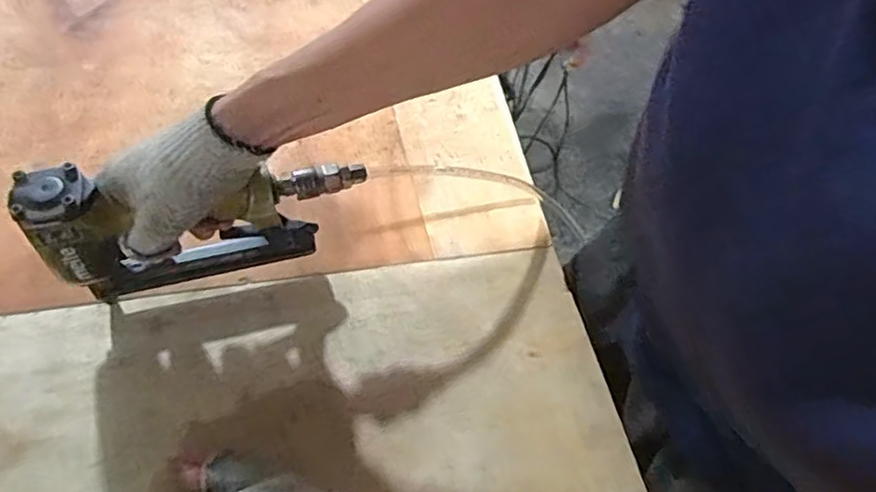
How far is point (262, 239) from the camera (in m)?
0.459
